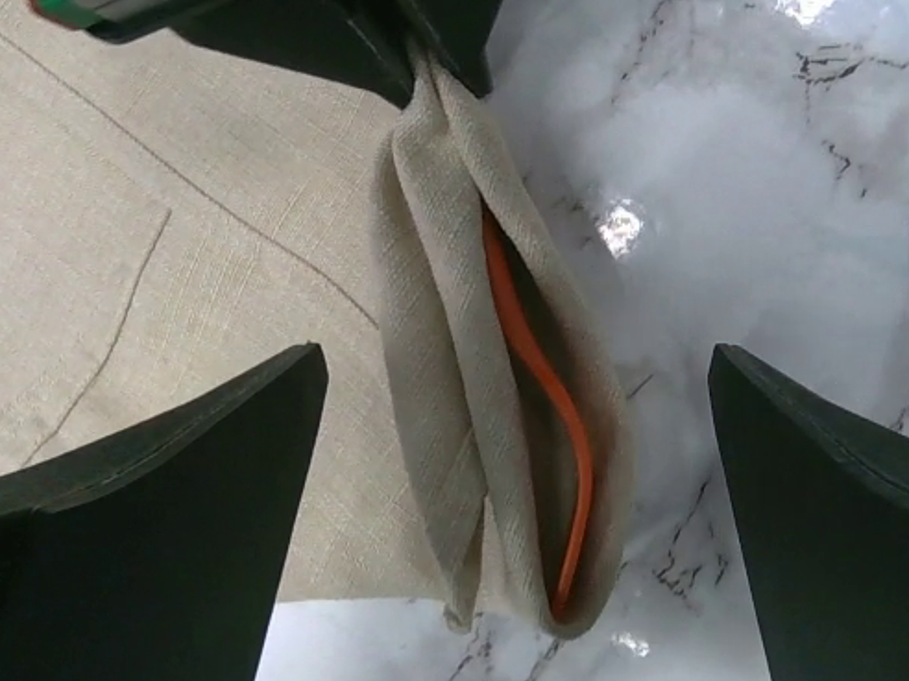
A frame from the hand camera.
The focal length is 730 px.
Which way should the end effector shift to line up with the tan woven cloth napkin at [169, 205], left or right?

left

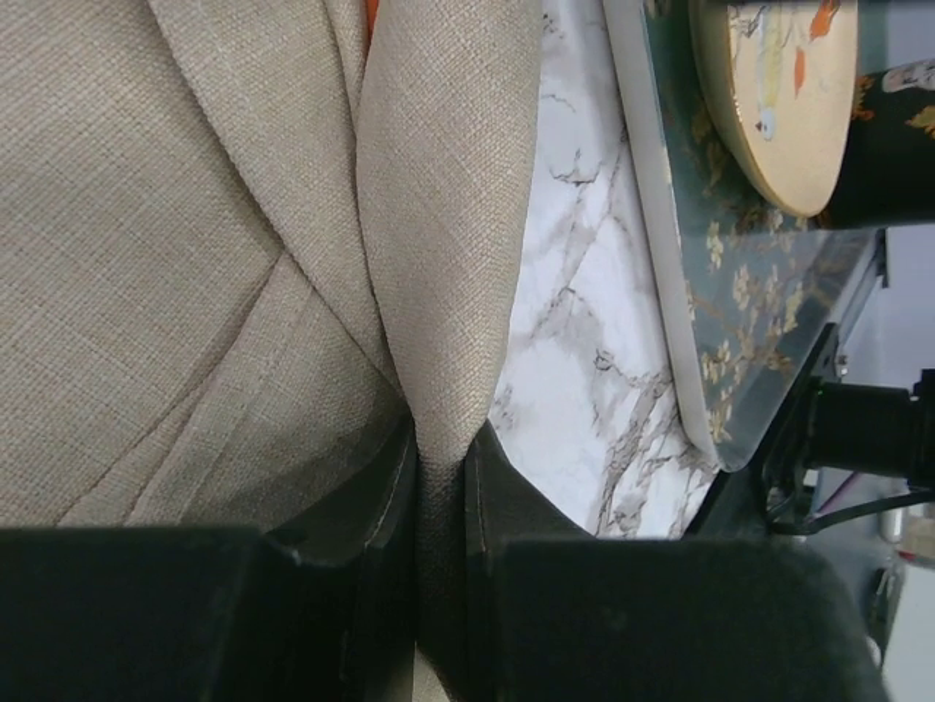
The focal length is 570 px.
Which way should the end effector shift to line up with the plate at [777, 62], left or right?

right

